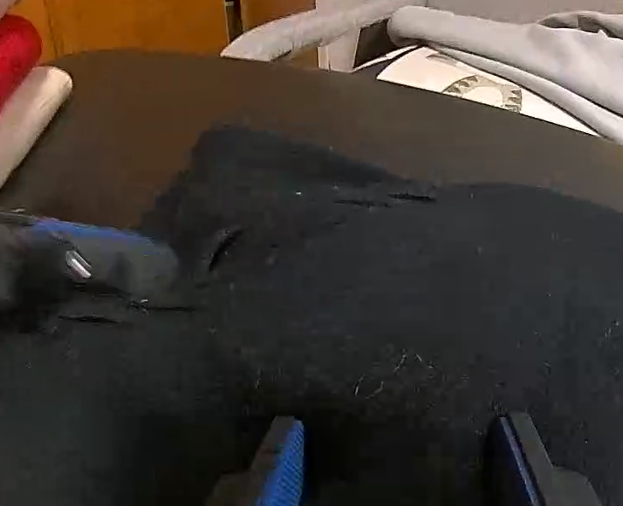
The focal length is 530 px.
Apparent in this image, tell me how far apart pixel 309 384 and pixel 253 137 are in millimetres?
110

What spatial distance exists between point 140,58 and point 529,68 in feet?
1.578

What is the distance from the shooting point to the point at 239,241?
0.174 meters

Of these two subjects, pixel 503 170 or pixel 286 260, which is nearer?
pixel 286 260

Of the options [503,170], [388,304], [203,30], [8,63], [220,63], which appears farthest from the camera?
[203,30]

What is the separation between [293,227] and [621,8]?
2.505 ft

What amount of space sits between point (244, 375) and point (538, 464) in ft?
0.267

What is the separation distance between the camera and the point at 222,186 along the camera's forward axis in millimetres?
193

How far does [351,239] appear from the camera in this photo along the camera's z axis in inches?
6.46

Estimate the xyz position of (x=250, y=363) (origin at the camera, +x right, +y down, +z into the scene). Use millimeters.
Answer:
(-17, 30, 141)

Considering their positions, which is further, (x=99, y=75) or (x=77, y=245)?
(x=99, y=75)

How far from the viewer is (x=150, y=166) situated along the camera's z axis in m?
0.341

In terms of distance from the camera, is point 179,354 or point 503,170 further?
point 503,170

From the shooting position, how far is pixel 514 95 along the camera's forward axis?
589 mm

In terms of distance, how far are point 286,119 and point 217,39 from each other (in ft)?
2.888

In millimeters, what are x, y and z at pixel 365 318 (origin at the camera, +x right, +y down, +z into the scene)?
(15, 18, 142)

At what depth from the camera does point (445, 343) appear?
0.439 ft

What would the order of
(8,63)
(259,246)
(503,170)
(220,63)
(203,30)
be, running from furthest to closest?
1. (203,30)
2. (220,63)
3. (8,63)
4. (503,170)
5. (259,246)

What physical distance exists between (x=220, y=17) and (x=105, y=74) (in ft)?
2.189

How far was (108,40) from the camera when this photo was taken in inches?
37.28

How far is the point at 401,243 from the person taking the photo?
16.0 centimetres

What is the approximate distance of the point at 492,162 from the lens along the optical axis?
11.75 inches

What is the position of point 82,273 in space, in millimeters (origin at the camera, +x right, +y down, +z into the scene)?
(-79, 6, 168)
